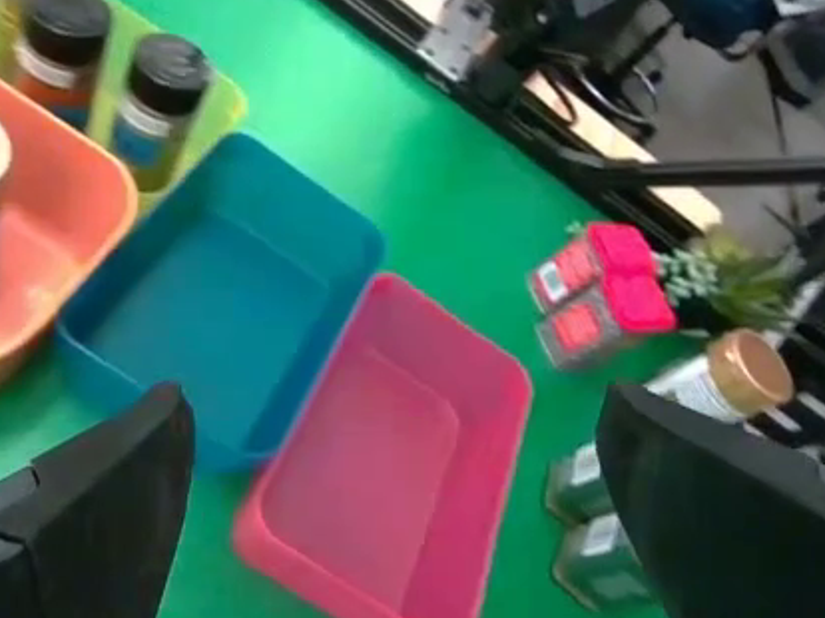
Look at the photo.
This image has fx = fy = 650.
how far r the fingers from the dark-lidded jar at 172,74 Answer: roughly 29.9 centimetres
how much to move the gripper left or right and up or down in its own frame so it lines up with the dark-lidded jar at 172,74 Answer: 10.0 centimetres to the left / 5.3 centimetres up
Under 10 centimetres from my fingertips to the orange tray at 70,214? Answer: no
